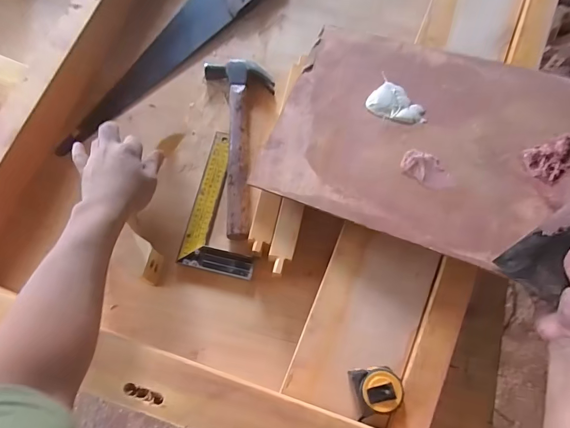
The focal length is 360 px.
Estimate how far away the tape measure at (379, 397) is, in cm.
48.9
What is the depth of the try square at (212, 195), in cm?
62.9
